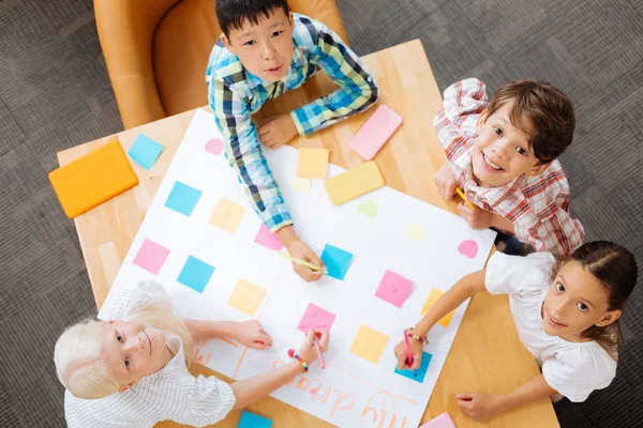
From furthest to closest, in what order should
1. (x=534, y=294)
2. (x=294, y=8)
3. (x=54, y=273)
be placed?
(x=54, y=273) → (x=294, y=8) → (x=534, y=294)

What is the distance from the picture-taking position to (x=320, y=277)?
1.09 metres

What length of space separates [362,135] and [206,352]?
56 centimetres

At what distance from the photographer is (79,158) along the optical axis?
3.79ft

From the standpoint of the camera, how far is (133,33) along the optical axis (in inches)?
49.8

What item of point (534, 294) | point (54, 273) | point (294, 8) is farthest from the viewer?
point (54, 273)

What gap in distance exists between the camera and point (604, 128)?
1.73 meters

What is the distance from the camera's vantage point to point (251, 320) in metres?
1.07

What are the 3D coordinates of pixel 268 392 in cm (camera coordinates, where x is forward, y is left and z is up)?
(103, 10, -34)

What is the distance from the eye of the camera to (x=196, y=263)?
43.8 inches

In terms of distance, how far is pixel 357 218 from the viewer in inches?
43.9

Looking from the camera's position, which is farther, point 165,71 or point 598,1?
point 598,1

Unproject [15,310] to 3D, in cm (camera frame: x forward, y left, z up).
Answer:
(173, 99, -31)

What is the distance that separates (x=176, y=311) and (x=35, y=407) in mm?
921

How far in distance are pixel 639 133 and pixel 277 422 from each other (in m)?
1.47

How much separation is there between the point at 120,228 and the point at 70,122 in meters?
0.91

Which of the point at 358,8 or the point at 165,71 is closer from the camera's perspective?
the point at 165,71

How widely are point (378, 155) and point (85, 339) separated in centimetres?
67

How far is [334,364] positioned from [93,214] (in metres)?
0.60

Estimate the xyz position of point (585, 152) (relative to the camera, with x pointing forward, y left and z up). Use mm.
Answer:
(1711, -846, 197)

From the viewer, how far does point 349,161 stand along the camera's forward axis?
1.15 m

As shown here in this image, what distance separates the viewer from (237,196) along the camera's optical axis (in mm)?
1146

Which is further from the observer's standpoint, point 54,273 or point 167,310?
point 54,273
